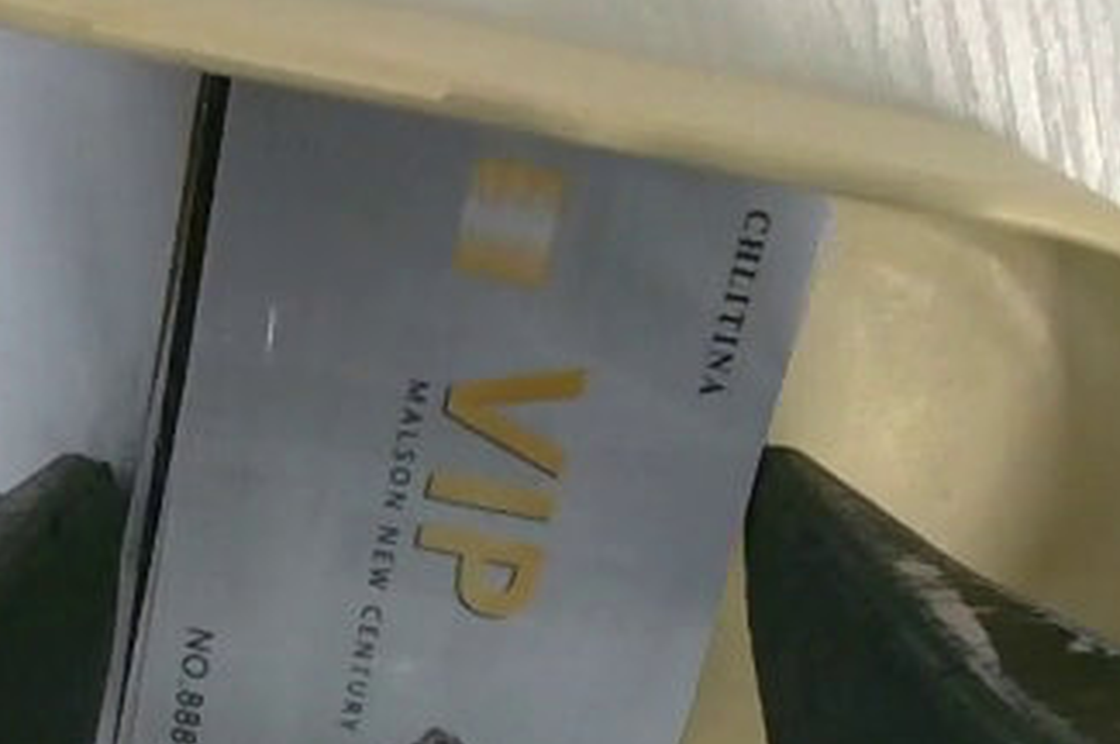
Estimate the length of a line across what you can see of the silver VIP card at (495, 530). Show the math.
Physical size ≈ 5.6 cm
Opposite edges: (152, 461), (723, 577)
Size in the image = √((723 − 152)² + (577 − 461)²) = 583 px
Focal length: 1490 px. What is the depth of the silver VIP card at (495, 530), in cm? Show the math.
Distance = focal length × physical size / size in the image = 1490 × 5.6 / 583 = 14.3 cm
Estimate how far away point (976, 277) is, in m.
0.15
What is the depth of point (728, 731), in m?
0.16
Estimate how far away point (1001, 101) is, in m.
0.14
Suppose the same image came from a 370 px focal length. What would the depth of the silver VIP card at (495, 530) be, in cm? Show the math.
Distance = focal length × physical size / size in the image = 370 × 5.6 / 583 = 3.6 cm
